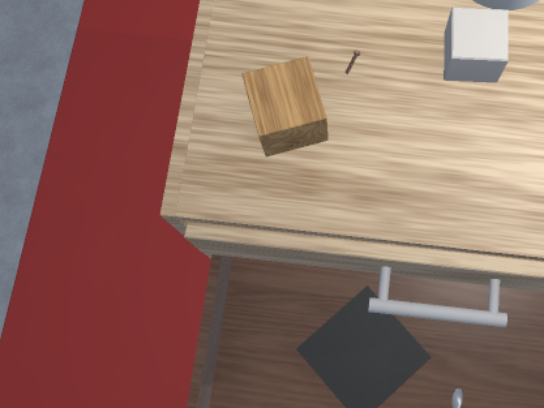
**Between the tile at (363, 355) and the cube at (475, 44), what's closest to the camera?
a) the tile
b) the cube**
b

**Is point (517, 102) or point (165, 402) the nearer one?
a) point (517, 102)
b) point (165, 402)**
a

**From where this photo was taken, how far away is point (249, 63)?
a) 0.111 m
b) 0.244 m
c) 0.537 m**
c

